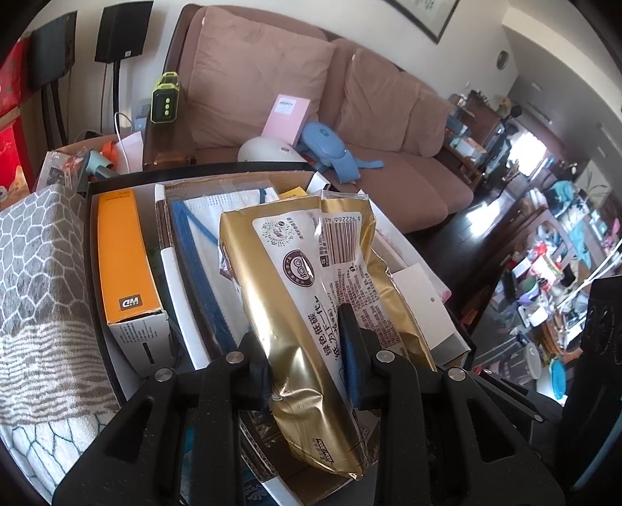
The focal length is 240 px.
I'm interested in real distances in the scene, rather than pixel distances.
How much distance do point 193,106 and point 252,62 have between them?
0.241 meters

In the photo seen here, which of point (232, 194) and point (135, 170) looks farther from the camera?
point (135, 170)

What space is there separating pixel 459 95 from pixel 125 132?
265.6 cm

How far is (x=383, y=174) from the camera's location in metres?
0.954

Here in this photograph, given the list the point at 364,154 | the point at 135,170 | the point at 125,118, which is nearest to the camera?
the point at 135,170

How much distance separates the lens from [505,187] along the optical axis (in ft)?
10.032

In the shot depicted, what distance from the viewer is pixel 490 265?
127.8 centimetres

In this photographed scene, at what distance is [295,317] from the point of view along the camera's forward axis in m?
0.083

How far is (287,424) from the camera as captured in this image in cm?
8.4

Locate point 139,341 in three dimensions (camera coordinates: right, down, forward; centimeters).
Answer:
(-11.0, 5.9, 12.0)

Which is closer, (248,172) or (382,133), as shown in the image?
(248,172)

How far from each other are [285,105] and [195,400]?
80.8cm

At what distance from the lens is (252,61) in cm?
58.7

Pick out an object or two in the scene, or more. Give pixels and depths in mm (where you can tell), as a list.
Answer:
- open black-rimmed box (89, 241)
- orange carton (124, 265): 125 mm
- gold foil packet (311, 295): 91 mm

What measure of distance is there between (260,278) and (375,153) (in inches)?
46.02

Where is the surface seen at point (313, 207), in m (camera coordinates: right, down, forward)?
(0.002, -0.021, 0.115)

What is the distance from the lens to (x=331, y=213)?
12.5 cm

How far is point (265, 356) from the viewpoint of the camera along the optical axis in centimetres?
8.2
